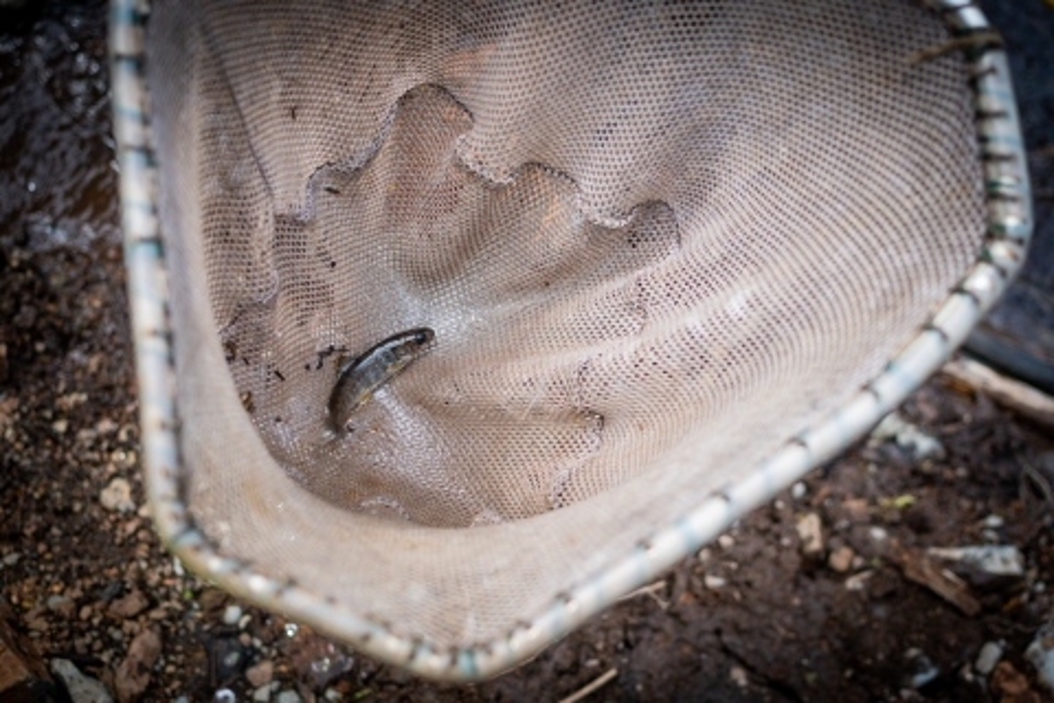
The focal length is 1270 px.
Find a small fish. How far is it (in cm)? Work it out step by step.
Pixel: (374, 372)
Edges: (330, 411), (427, 328)
Size in pixels = √((427 - 330)² + (411 - 328)²) = 128 px
True size ≈ 5.2 cm
Distance from the camera = focal length × true size / size in pixels = 1270 × 5.2 / 128 = 51.6 cm
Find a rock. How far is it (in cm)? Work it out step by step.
Pixel: (984, 565)
Edges: (927, 552), (1024, 574)
Size in pixels = √((1024 - 927)² + (574 - 552)²) = 99 px
True size ≈ 5.1 cm
Distance from the camera = focal length × true size / size in pixels = 1270 × 5.1 / 99 = 65.4 cm
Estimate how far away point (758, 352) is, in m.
0.436
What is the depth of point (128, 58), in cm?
37.0
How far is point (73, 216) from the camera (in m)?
0.665
